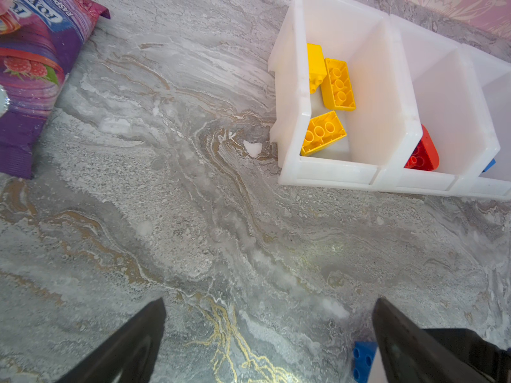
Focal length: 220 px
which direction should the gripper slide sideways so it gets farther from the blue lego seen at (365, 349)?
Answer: left
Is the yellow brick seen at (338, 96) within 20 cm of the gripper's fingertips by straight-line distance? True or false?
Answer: false
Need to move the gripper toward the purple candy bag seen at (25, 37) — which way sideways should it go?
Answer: left
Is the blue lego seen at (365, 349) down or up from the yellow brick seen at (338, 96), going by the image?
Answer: down
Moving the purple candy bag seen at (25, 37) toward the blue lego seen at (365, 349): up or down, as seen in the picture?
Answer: down
